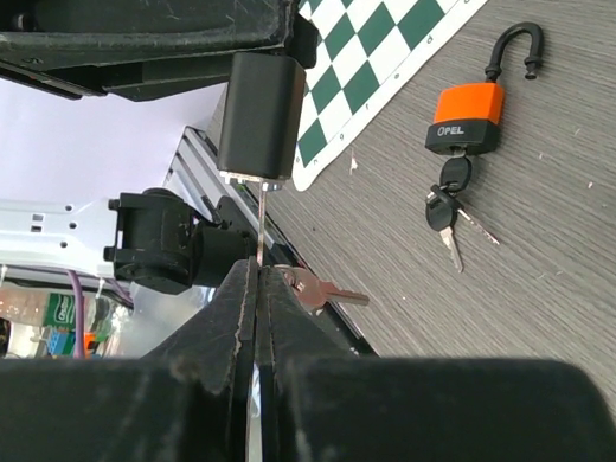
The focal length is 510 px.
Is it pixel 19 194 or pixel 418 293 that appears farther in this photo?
pixel 19 194

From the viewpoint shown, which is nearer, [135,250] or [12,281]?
[135,250]

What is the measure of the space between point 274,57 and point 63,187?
2.289 ft

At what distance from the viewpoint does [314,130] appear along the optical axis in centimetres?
49.5

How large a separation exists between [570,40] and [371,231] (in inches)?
7.27

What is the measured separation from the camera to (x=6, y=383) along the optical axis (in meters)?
0.032

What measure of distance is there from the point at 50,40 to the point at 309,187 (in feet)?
1.211

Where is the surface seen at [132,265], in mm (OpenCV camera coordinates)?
(-156, 31, 441)

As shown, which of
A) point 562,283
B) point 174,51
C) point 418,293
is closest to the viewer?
point 174,51

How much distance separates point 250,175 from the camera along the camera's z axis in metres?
0.129

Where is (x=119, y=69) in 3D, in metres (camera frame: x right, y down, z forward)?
(-0.065, -0.056, 0.169)

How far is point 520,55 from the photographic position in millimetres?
331

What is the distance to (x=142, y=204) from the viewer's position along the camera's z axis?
1.506ft

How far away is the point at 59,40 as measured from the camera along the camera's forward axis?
0.413 feet

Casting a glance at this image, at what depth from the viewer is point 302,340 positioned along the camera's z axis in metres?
0.089

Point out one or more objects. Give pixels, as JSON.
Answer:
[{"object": "key", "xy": [261, 218]}, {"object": "cable lock", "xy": [261, 115]}]

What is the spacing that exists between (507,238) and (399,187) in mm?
100

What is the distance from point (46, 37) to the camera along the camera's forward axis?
0.126 meters
